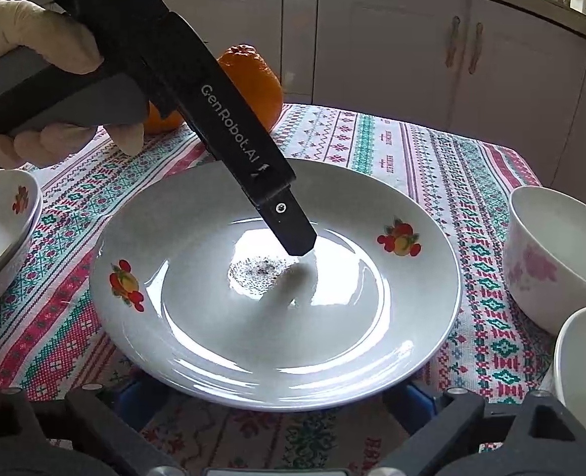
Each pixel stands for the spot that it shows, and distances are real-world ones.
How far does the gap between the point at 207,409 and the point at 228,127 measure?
112mm

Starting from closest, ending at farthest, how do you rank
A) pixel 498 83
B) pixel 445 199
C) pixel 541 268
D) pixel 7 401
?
pixel 7 401 → pixel 541 268 → pixel 445 199 → pixel 498 83

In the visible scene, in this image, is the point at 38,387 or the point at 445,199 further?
the point at 445,199

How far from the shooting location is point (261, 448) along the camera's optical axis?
0.128m

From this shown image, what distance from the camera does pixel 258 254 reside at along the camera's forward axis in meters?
0.193

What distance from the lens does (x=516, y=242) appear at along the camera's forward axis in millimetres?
178

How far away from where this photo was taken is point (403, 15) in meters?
0.799

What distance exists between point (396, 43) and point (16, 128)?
0.922 m

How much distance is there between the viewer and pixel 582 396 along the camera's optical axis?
0.128 meters

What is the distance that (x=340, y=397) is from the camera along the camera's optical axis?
0.355 feet

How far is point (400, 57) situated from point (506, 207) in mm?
726

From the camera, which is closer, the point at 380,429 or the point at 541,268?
the point at 380,429

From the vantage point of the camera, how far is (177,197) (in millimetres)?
198

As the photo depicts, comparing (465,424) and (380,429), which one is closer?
(465,424)

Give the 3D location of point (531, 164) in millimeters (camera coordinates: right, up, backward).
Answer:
(706, 238, -943)

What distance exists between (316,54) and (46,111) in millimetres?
885

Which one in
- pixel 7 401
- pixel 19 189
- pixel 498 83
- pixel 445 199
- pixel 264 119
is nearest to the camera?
pixel 7 401

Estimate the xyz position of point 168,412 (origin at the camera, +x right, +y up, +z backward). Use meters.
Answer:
(-0.051, -0.071, -0.137)

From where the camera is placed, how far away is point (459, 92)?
886 millimetres

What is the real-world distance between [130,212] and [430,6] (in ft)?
3.032

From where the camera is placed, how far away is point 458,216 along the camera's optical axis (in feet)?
0.906

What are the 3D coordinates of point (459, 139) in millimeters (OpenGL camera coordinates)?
(210, 128, -434)

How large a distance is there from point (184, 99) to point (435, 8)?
0.919m
